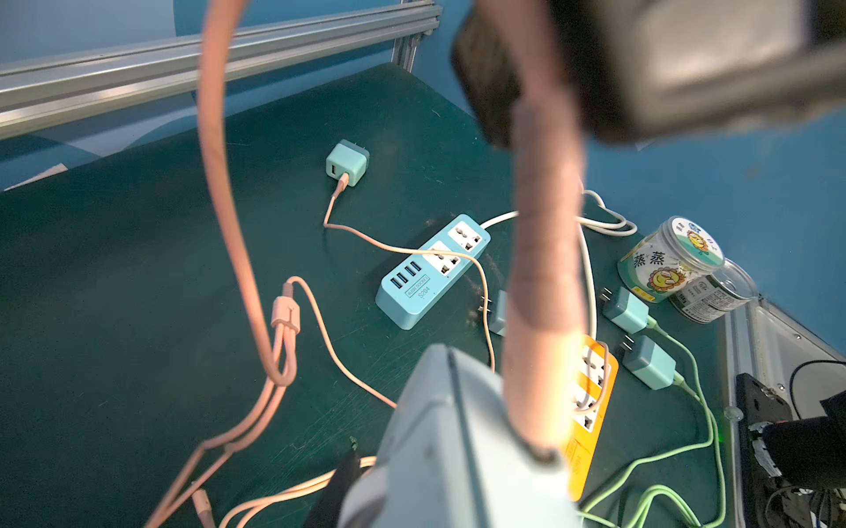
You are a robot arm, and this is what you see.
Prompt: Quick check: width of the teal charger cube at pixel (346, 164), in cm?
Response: I'd estimate 4.6 centimeters.

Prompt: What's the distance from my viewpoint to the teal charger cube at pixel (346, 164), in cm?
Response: Somewhere near 35.4 centimeters.

